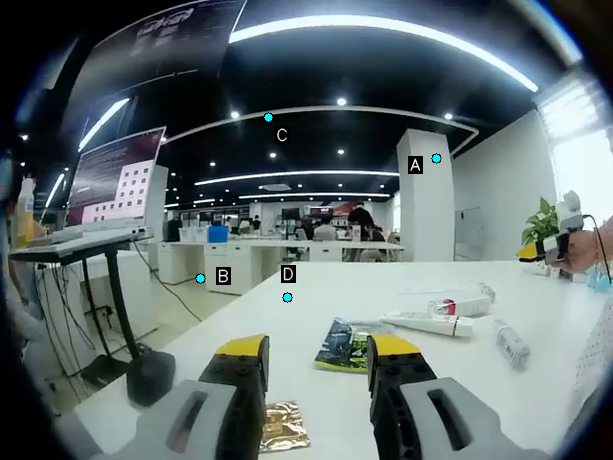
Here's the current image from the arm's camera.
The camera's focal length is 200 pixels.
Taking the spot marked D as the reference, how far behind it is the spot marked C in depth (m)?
2.23
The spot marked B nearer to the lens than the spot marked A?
No.
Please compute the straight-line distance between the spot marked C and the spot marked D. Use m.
3.19
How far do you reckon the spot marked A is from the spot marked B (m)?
4.54
